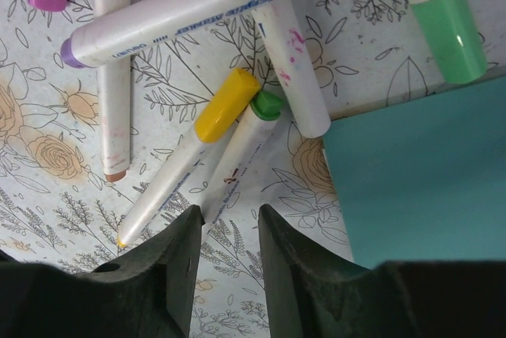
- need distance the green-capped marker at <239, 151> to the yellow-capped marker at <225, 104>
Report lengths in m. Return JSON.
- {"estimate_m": 0.02}
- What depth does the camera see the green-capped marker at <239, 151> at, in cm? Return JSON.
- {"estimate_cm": 12}
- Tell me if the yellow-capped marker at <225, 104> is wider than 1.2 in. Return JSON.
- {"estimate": false}
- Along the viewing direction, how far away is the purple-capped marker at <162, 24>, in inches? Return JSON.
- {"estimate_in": 3}
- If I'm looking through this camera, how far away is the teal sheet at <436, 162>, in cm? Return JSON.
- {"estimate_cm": 12}
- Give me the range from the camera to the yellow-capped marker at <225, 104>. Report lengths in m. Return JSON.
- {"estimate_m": 0.11}
